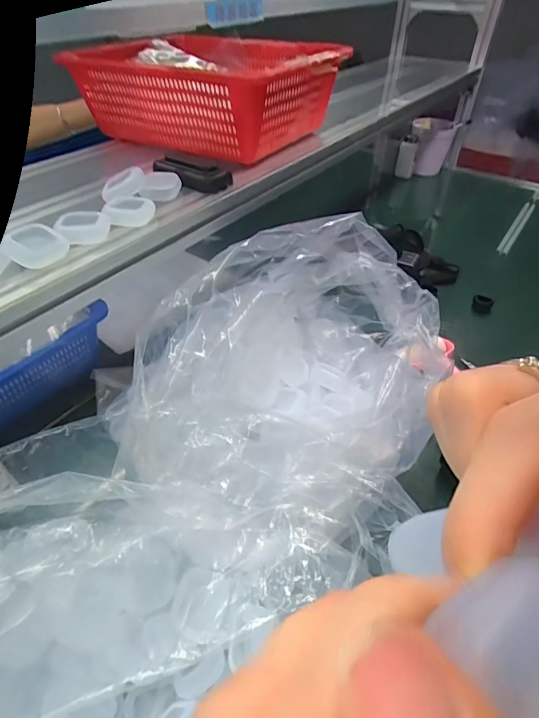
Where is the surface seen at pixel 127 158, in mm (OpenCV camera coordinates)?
(-230, -326, 672)

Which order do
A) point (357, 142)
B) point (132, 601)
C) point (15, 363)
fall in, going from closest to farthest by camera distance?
1. point (132, 601)
2. point (15, 363)
3. point (357, 142)

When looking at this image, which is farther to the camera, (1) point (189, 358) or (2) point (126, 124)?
(2) point (126, 124)

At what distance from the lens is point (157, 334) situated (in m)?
0.40

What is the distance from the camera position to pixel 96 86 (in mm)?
613

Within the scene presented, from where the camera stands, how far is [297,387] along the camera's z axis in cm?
48.2

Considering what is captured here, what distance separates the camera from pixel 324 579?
31.2 centimetres

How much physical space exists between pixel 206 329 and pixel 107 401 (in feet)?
1.13

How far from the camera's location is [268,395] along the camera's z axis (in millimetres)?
471

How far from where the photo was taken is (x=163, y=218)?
19.39 inches

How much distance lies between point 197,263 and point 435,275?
529mm

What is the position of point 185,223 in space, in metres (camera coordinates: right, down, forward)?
(-0.104, -0.168, 0.516)

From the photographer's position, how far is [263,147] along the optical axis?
59.2cm

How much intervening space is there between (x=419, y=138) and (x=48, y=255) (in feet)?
4.26

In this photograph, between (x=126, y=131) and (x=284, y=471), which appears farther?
(x=126, y=131)

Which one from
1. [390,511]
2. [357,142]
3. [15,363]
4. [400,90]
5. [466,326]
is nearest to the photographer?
[390,511]

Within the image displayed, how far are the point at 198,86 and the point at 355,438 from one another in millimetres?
480

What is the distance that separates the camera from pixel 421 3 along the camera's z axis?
3.706ft

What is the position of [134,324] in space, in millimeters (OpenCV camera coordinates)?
(-271, -69, 837)

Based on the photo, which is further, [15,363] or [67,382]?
[67,382]

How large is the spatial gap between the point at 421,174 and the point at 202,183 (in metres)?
1.10

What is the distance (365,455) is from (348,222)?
0.27 meters

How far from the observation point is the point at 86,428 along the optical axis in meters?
0.31
